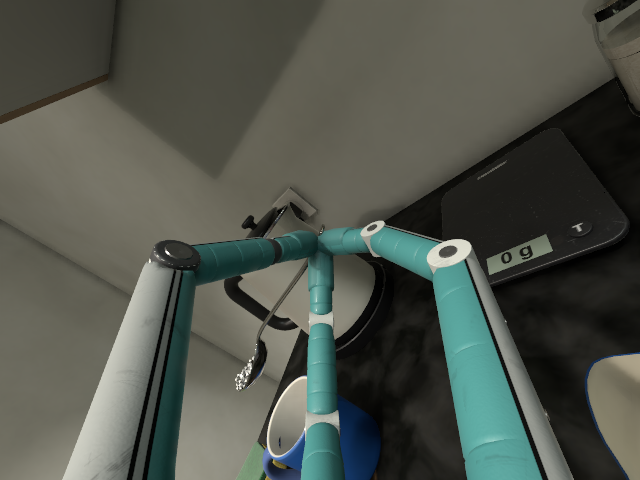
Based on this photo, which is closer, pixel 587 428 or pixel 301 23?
pixel 587 428

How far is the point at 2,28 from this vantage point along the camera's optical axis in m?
0.38

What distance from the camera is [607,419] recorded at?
0.09 meters

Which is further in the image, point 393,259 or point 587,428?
point 587,428

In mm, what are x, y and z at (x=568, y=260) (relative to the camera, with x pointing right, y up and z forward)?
(221, -18, 260)

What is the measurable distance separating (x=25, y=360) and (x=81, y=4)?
1.38 metres

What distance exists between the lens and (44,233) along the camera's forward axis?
4.181ft

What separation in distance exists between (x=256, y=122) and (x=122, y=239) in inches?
32.72

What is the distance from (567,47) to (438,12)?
167mm

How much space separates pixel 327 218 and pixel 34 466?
143.8 centimetres

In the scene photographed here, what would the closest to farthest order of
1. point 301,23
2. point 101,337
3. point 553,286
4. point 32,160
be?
point 553,286
point 301,23
point 32,160
point 101,337

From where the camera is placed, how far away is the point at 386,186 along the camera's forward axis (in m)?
0.59

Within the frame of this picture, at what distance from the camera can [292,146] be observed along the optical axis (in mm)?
590

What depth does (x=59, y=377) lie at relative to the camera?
3.977ft

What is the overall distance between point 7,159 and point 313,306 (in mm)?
1316

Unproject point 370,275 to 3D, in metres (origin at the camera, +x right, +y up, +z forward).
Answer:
(0.079, -0.055, 0.457)

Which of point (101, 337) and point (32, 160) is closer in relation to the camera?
point (32, 160)

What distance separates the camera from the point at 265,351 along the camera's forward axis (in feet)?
0.66

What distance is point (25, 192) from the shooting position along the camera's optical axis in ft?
3.50

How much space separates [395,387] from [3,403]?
154.5 centimetres

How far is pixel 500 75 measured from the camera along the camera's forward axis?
0.41 metres

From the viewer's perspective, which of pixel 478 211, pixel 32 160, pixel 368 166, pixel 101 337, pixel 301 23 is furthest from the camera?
pixel 101 337

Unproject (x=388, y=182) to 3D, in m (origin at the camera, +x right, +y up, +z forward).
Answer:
(0.136, 0.114, 0.580)
